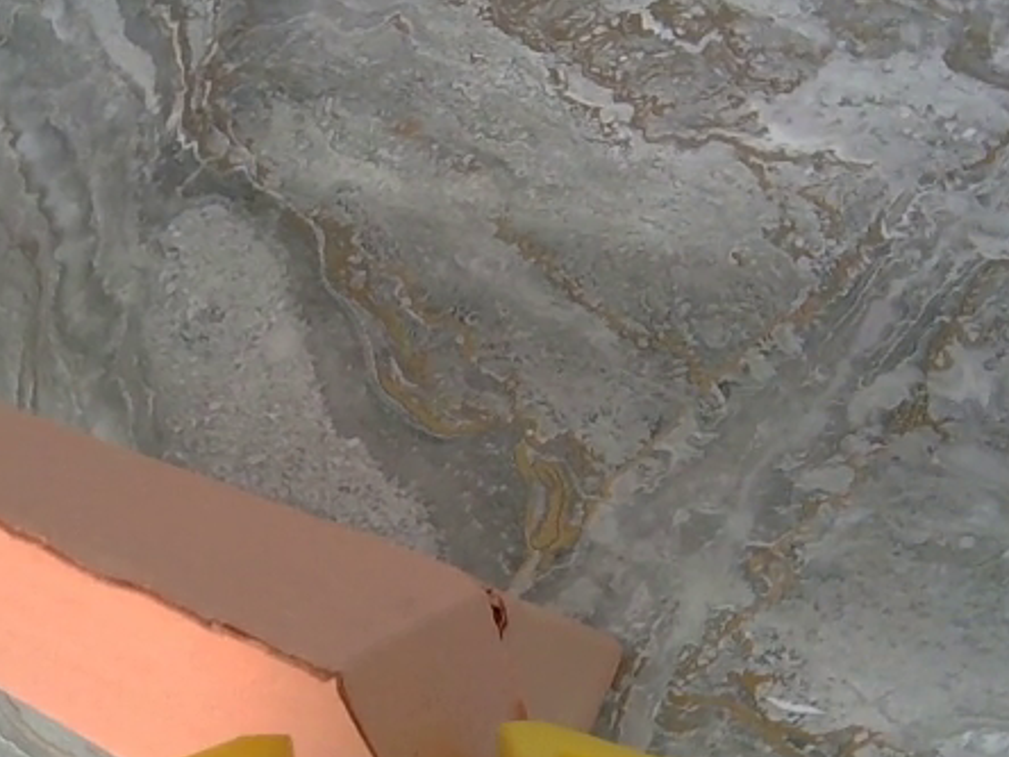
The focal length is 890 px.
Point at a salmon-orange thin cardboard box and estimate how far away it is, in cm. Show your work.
Position in the image: (67, 619)
Opposite edges: (44, 713), (155, 461)
Apparent span = √((155 − 44)² + (713 − 461)²) = 275 px
Real span ≈ 4.1 cm
Depth = focal length × real span / apparent span = 890 × 4.1 / 275 = 13.3 cm
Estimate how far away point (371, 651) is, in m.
0.090
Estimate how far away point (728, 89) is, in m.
0.230
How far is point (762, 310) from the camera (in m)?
0.211
